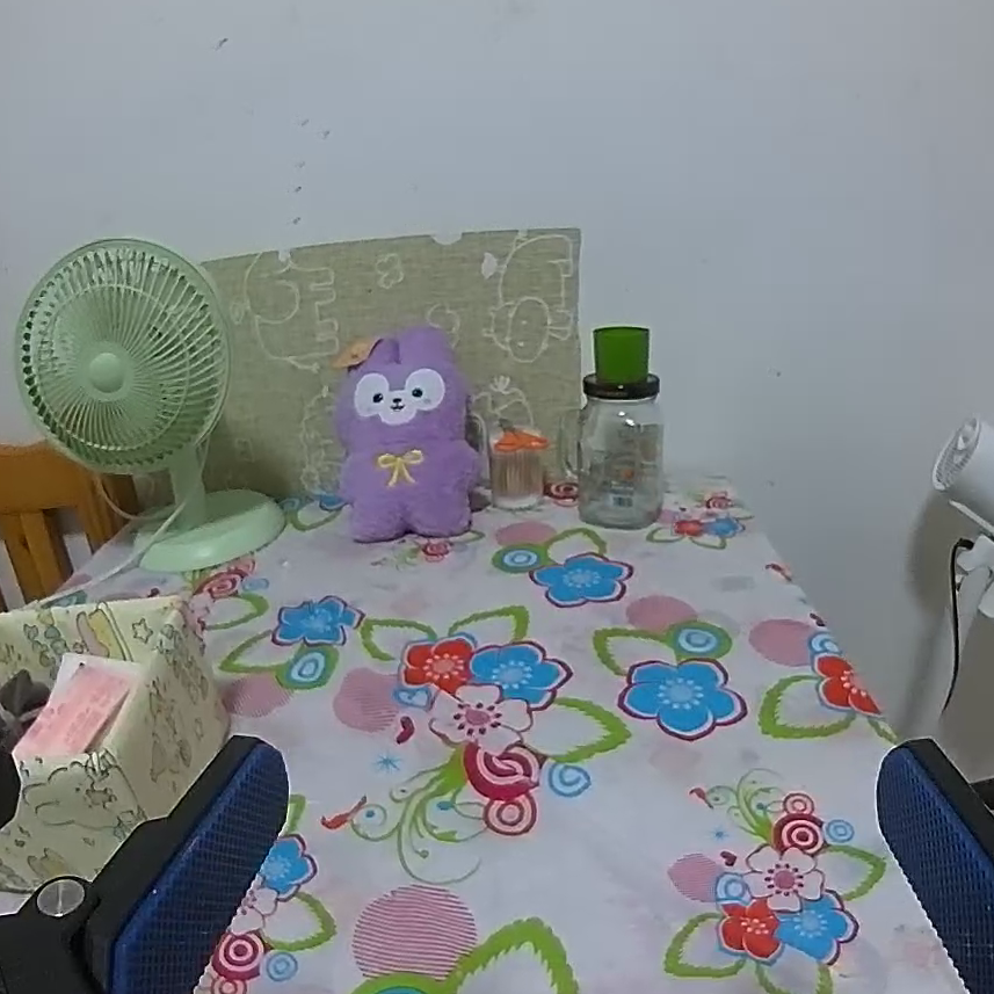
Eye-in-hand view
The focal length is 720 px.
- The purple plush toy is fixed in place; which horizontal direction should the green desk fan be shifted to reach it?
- right
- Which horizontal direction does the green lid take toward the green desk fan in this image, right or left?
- left
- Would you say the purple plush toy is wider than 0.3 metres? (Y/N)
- N
